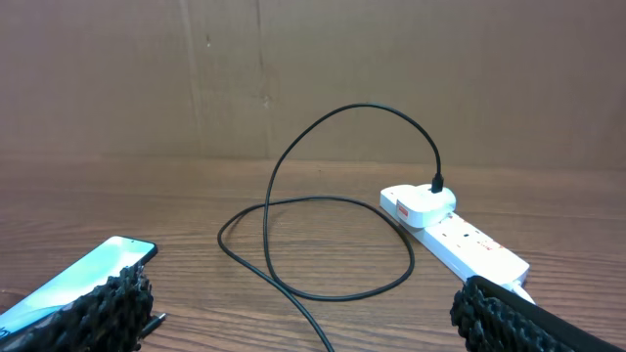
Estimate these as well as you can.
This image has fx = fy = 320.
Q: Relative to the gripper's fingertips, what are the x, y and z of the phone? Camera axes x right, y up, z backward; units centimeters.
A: -22.8, -6.0, -28.9
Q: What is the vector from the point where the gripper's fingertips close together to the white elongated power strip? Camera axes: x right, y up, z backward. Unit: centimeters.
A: 17.0, -4.8, -23.9
